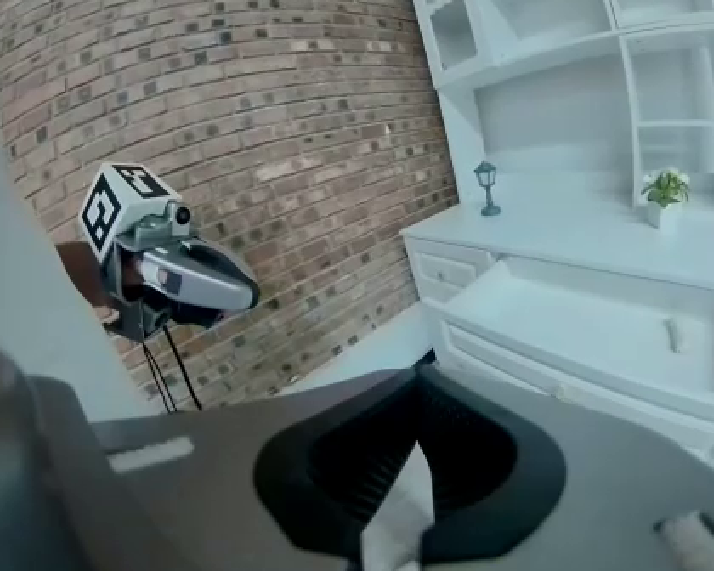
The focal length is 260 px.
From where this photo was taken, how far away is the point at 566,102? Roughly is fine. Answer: 63 centimeters
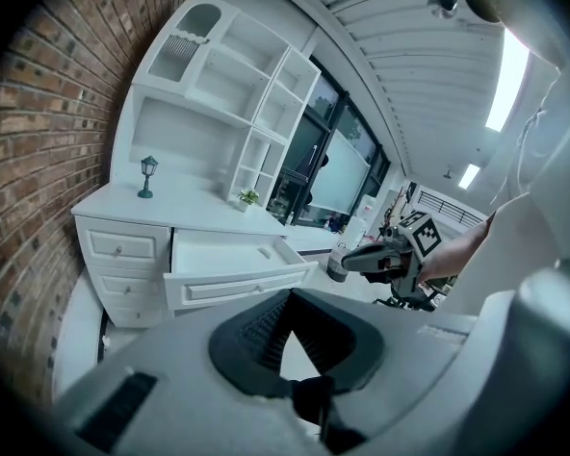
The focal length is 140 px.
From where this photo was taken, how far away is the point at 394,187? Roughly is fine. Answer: 342 centimeters
